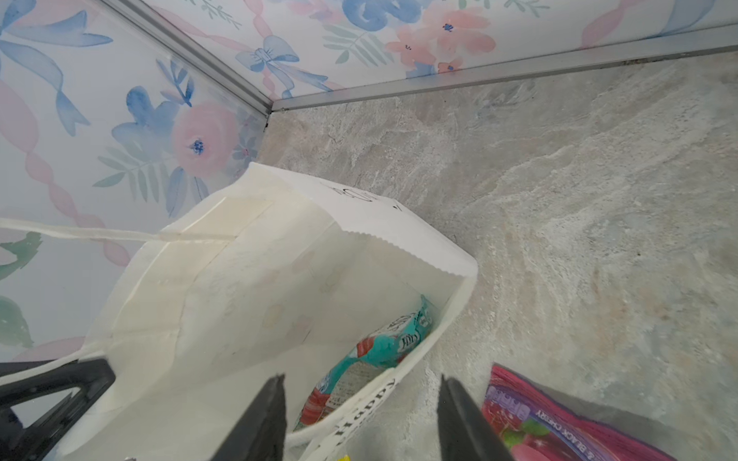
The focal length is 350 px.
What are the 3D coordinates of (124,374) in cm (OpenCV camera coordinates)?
(-15.2, 8.2, 22.3)

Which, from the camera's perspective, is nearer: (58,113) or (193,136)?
(58,113)

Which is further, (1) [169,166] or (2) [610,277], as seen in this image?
(1) [169,166]

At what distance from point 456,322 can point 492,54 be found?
1.055ft

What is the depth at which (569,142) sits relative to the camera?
36.1 centimetres

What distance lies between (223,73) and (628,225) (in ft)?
2.230

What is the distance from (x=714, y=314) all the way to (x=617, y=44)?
27.5 cm

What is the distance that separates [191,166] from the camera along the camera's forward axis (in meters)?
0.651

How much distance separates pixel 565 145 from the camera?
1.191 feet

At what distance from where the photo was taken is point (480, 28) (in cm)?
41.0

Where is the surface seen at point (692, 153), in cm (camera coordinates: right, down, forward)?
(28.3, -6.4, 30.2)

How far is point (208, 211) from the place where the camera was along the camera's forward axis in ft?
0.680

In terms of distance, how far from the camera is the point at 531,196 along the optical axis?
1.214 ft

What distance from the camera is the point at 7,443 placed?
0.191m

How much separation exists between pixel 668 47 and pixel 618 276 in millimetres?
229

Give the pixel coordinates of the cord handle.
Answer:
(52, 232)

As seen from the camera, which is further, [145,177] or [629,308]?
[145,177]

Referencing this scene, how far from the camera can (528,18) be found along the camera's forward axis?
37.8 centimetres
